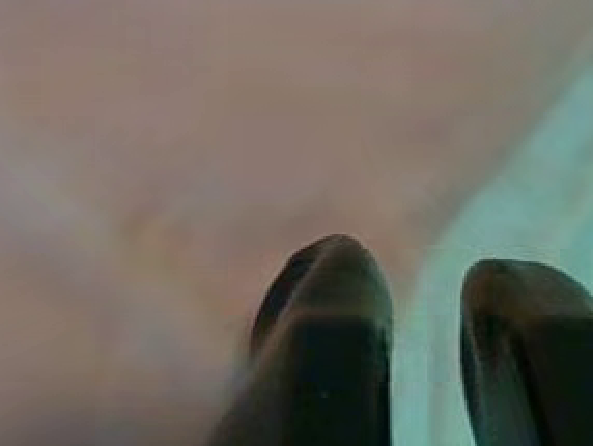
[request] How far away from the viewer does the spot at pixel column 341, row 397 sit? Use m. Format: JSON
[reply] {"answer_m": 0.066}
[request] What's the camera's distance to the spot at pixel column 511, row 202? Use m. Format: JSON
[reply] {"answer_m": 0.261}
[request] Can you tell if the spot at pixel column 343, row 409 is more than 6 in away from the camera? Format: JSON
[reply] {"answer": false}
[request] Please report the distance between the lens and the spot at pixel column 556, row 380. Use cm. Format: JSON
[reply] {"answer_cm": 6.7}
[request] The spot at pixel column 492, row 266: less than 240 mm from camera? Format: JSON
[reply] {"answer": true}
